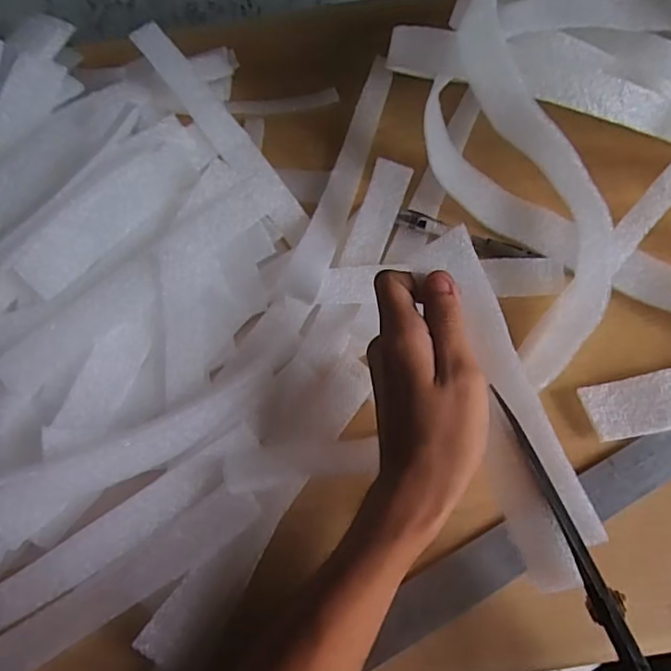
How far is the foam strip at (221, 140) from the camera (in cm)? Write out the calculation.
Edge pixels: (142, 26), (302, 235)
Actual span ≈ 18.9 cm
Span in pixels = √((302 - 142)² + (235 - 26)²) = 263 px
Focal length ≈ 550 px
Depth = focal length · actual span / span in pixels = 550 · 18.9 / 263 = 39.5 cm
